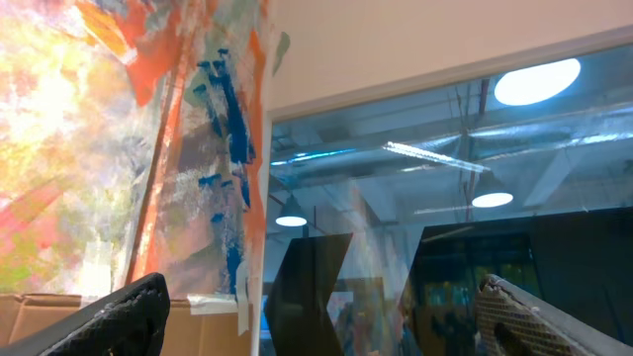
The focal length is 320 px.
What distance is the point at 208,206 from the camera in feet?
2.645

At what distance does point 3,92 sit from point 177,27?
435 millimetres

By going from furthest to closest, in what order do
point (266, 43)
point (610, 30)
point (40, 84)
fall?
point (266, 43) → point (610, 30) → point (40, 84)

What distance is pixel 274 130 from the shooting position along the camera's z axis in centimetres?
125.5

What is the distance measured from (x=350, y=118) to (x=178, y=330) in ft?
2.948

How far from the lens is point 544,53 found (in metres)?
1.017

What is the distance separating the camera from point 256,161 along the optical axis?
106.3cm

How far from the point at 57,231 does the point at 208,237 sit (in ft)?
1.111

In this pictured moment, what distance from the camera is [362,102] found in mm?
1180

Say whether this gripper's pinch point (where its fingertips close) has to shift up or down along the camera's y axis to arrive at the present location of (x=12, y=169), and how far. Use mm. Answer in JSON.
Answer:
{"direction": "up", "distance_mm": 46}

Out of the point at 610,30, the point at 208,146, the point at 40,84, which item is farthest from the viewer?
the point at 610,30

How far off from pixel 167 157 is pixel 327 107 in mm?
651

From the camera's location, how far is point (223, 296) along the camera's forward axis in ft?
2.660

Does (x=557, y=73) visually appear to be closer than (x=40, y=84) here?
No

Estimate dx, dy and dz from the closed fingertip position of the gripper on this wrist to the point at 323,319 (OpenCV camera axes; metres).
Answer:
(0.016, 0.369, 0.816)

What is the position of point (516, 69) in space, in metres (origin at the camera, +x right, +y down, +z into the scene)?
(0.665, -0.365, 1.068)

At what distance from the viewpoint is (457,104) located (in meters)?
1.193

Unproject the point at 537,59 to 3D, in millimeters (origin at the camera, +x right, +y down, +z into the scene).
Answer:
(717, -388, 1041)

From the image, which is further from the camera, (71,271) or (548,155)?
(548,155)

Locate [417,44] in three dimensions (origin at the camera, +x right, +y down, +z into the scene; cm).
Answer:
(35.3, -47.8, 113.8)

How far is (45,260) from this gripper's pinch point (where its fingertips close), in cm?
54.8

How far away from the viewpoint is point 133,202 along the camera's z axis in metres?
0.609

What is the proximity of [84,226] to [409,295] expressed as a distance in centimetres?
76.9

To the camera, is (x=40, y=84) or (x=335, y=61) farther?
(x=335, y=61)

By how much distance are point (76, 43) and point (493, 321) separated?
0.704 metres

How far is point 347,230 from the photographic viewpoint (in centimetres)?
103.3

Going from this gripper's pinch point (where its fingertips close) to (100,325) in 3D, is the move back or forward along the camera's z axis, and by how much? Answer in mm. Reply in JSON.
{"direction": "back", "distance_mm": 24}
